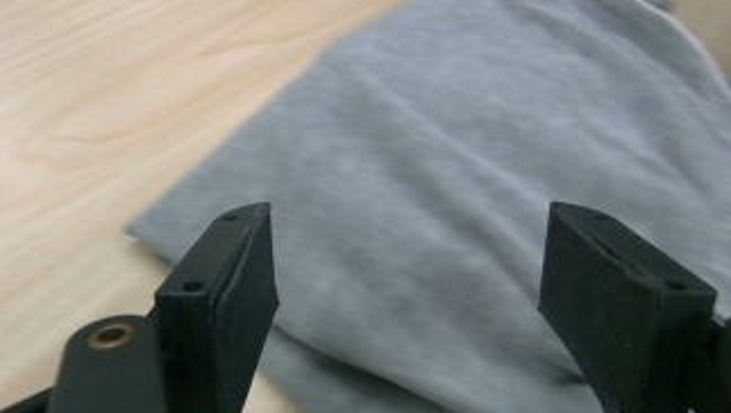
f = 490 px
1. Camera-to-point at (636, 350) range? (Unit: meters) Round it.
0.07 m.
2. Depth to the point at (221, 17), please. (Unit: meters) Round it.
0.24 m.
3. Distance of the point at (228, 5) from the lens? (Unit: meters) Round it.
0.24 m.
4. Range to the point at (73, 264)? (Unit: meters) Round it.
0.16 m.
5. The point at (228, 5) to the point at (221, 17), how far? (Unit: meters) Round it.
0.01 m.
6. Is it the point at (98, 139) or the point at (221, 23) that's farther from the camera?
The point at (221, 23).
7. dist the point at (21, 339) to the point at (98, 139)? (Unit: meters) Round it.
0.08 m.
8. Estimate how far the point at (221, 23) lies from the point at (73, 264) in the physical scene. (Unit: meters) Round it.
0.13 m.
